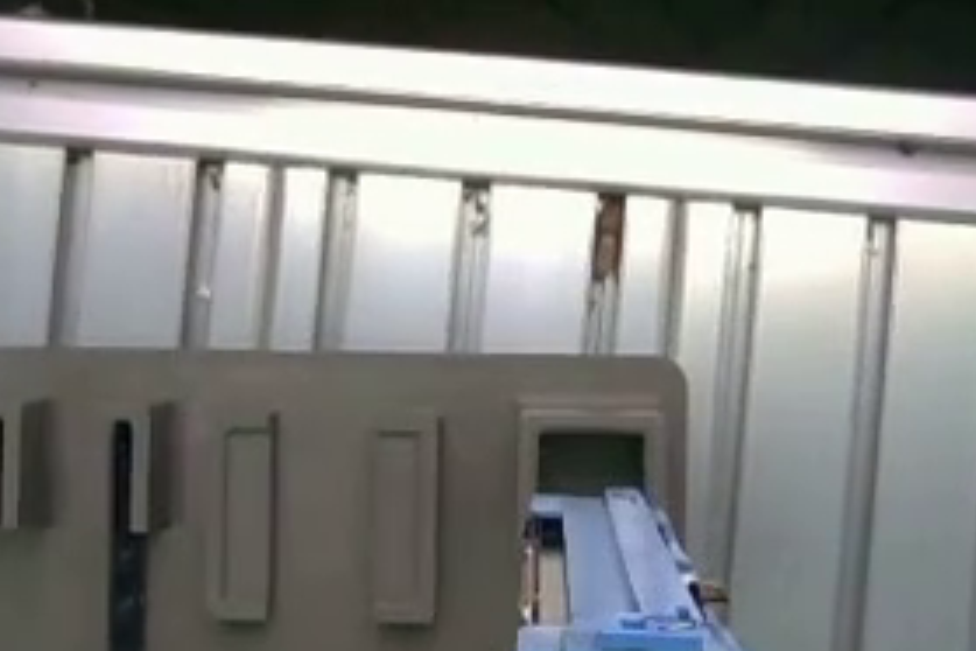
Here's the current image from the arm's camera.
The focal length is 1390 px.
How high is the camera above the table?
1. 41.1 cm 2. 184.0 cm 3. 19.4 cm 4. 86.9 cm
1. 41.1 cm

